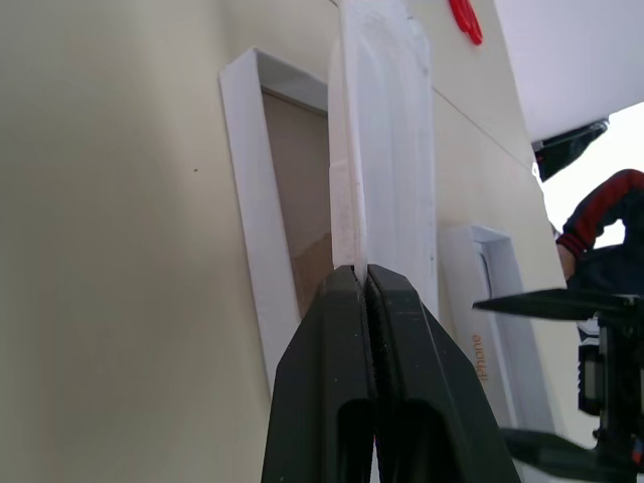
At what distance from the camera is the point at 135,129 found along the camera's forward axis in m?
0.139

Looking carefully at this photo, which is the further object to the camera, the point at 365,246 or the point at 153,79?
the point at 153,79

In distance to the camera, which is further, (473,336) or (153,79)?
(473,336)

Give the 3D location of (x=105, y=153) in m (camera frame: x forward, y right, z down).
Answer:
(0.129, -0.071, -0.029)

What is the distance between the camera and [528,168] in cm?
64.8

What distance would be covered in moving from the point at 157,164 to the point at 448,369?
12.3cm

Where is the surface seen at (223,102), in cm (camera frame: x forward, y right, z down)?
(16.7, -4.1, -5.9)

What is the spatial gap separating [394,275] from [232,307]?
0.086 metres

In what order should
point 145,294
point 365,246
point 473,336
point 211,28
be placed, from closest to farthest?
point 365,246 < point 145,294 < point 211,28 < point 473,336

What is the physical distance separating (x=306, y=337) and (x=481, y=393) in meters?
0.029

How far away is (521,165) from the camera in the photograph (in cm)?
60.8

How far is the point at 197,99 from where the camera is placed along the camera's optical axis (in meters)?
0.163

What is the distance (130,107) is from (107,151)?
2.0cm

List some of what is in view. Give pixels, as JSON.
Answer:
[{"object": "lid", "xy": [500, 333]}]

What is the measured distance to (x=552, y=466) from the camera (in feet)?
0.609

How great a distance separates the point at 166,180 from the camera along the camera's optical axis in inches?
5.67

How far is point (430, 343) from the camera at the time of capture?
66mm

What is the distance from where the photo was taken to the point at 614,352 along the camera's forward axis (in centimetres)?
20.2
